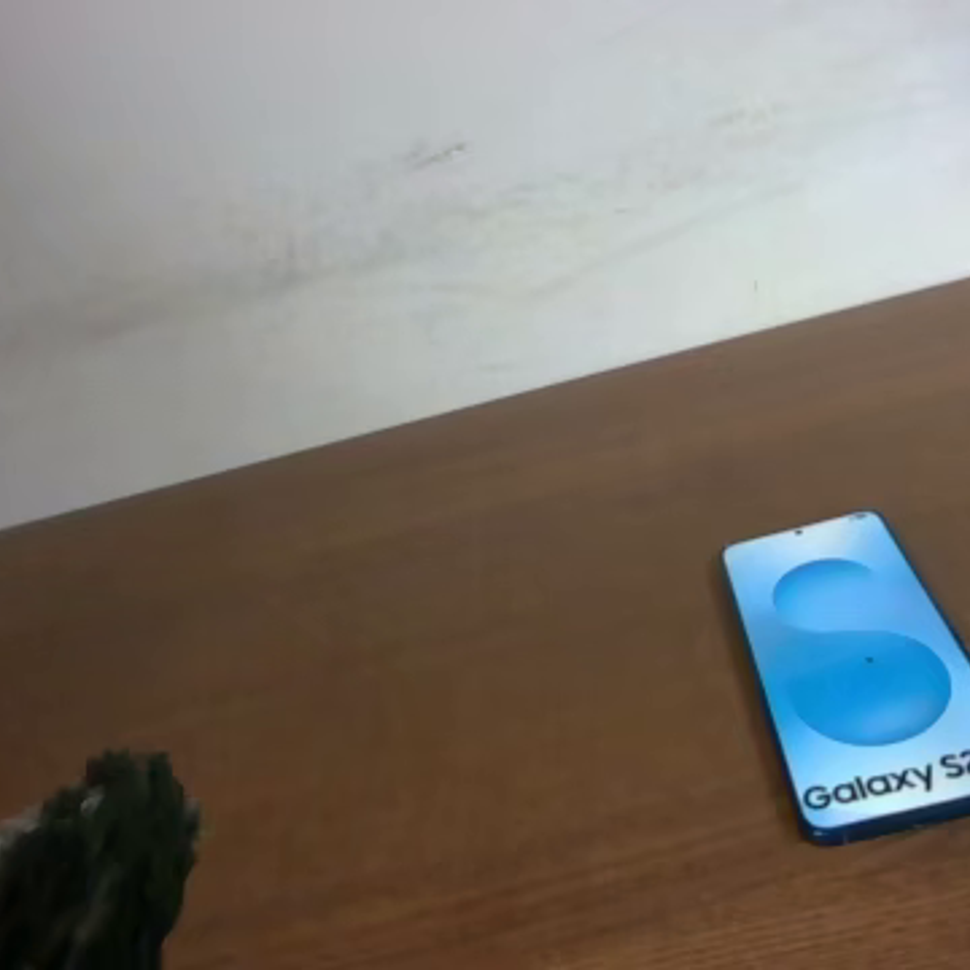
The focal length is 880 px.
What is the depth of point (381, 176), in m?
0.552
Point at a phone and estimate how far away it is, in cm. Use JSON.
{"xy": [893, 731], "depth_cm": 29.2}
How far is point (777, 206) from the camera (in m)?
0.582
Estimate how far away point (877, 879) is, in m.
0.257
